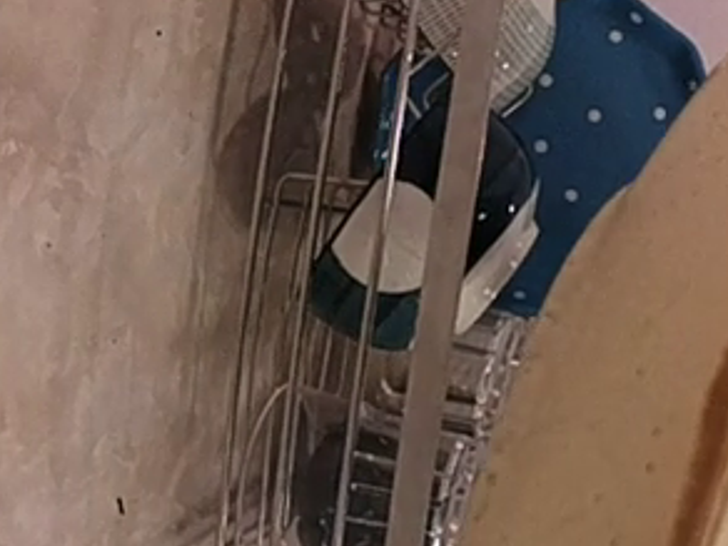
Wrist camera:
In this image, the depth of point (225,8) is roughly 34.0 cm.
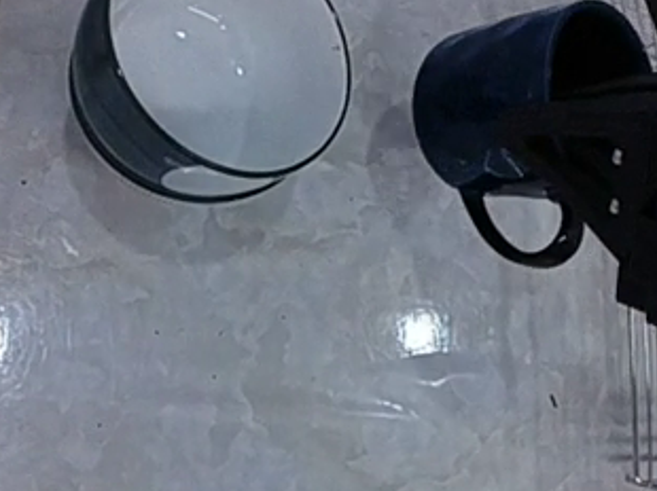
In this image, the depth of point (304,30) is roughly 32.0 cm.
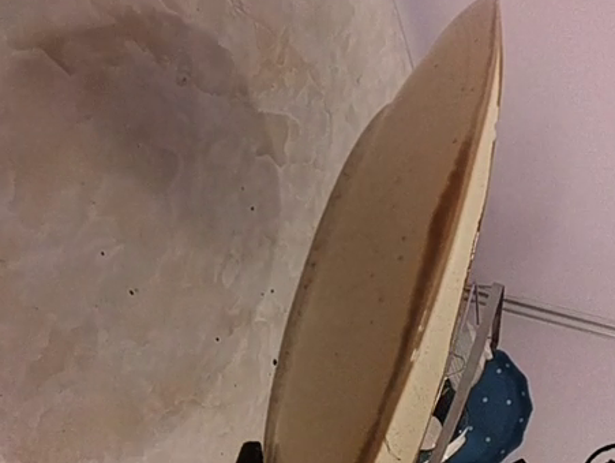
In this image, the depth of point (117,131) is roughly 17.6 cm.
